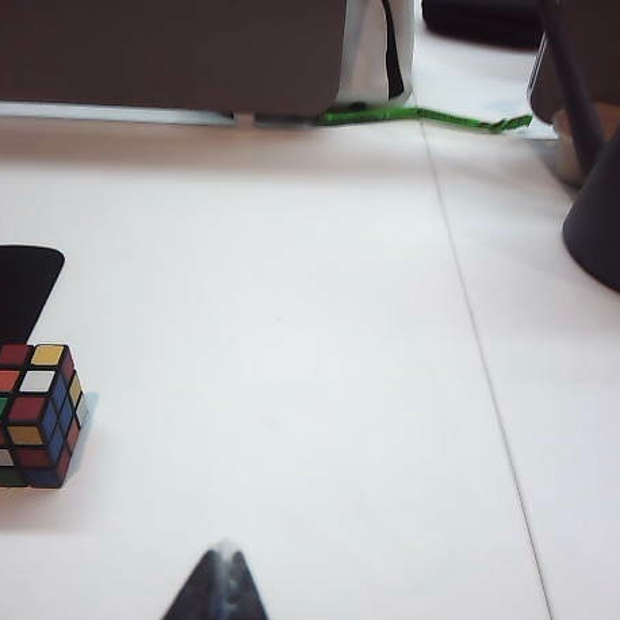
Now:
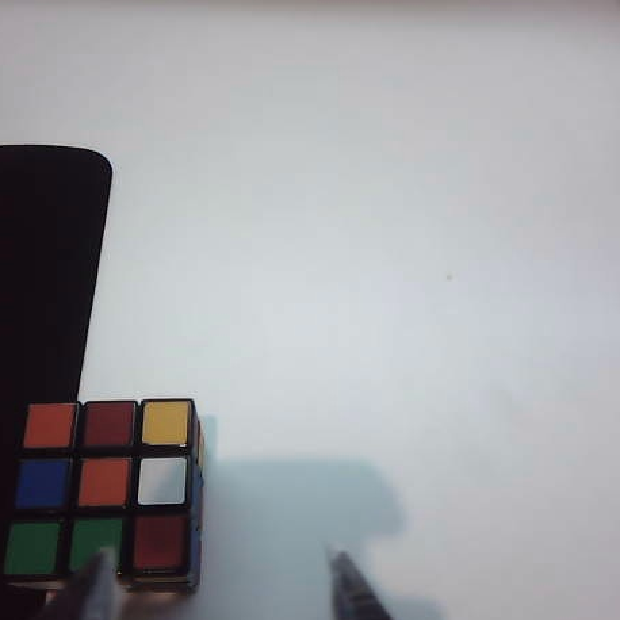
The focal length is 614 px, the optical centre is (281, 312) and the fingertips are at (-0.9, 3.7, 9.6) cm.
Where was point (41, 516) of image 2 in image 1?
out of view
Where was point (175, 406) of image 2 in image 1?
[54, 347]
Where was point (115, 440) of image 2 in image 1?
[14, 361]
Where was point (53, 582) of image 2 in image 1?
out of view
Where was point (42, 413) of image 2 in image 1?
out of view
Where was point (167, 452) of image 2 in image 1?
[44, 368]
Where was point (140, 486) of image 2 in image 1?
[22, 383]
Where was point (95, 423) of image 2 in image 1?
[5, 353]
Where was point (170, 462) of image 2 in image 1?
[44, 373]
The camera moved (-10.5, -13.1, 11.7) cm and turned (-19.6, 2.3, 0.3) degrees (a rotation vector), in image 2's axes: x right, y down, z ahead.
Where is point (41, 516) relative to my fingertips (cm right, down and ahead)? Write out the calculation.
In image 1: out of view, so can't triangulate
Depth: about 19.7 cm
Right of the camera = (x - centre x) * depth / focal length = (41 - 281) * 19.7 / 614 = -7.7 cm
Down from the camera = (y - centre y) * depth / focal length = (516 - 312) * 19.7 / 614 = 6.5 cm
Offset = (right, down, depth) - fingertips = (-7.7, 6.5, 19.7) - (-0.9, 3.7, 9.6) = (-6.8, 2.8, 10.1) cm
If I closed now, would that point be between the fingertips? no
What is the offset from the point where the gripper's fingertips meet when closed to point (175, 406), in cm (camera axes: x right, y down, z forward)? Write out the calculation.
In image 1: (54, 347)
Lens distortion: small
With the camera's turn undone = (54, 347) rotated by (19.6, -2.3, -0.3) degrees = (15, 132)
Parallax in y = 132 - 406 = -274 px
Pixels from centre = 132 - 312 = -180 px
Depth = (focal length * move down - pixels from centre * move ahead) / parallax = (614 * (-13.1) - (-180) * 11.7) / (-274) = (-8043.4 - (-2106)) / (-274) = -5937.4 / (-274) = 21.7 cm
Right of the camera = (x - centre x) * depth / focal length = (175 - 281) * 21.7 / 614 = -3.7 cm
Down from the camera = (y - centre y) * depth / focal length = (406 - 312) * 21.7 / 614 = 3.3 cm
Offset = (right, down, depth) - fingertips = (-3.7, 3.3, 21.7) - (-0.9, 3.7, 9.6) = (-2.8, -0.4, 12.1) cm
If I closed now, would that point be between the fingertips? no
